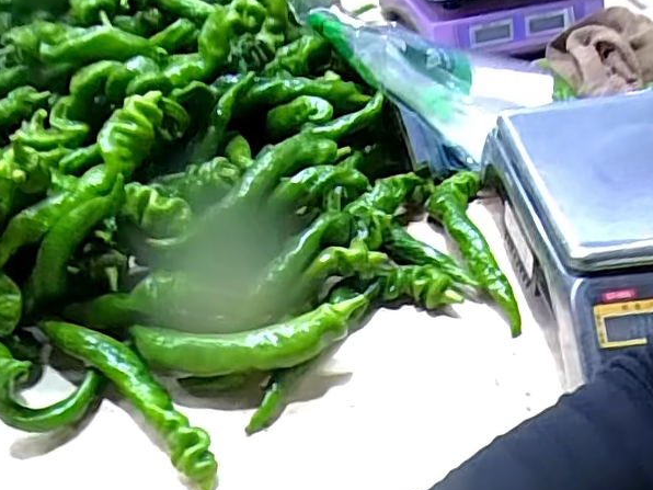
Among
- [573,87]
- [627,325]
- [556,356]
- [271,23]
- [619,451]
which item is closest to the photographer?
[619,451]

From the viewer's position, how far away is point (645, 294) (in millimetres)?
491

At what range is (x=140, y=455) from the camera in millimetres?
527

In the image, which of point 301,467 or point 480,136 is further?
point 480,136

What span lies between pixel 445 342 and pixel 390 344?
5.0cm

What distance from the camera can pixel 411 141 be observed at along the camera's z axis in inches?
29.62

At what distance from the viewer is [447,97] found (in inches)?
33.32

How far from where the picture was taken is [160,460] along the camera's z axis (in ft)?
1.702

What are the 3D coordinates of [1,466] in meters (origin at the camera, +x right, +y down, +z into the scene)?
(-0.265, 0.181, 0.523)

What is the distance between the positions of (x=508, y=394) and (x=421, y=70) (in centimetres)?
41.1

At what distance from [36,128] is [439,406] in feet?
1.365

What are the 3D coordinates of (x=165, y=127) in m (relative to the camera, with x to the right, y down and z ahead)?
(-0.151, -0.110, 0.602)

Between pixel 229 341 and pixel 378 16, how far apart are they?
0.834m

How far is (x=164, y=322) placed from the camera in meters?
0.567

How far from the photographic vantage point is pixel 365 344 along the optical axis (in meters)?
0.594

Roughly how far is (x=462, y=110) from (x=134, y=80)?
0.431 meters

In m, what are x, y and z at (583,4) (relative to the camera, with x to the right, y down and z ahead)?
(0.405, -0.378, 1.022)

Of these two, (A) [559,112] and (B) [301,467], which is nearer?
(B) [301,467]

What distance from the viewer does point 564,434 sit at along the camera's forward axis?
30.2cm

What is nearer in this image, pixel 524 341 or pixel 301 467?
pixel 301 467

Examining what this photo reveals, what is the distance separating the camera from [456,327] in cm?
60.5

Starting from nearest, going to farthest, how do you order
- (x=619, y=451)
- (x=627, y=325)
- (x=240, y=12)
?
1. (x=619, y=451)
2. (x=627, y=325)
3. (x=240, y=12)

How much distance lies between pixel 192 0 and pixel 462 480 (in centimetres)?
55.4
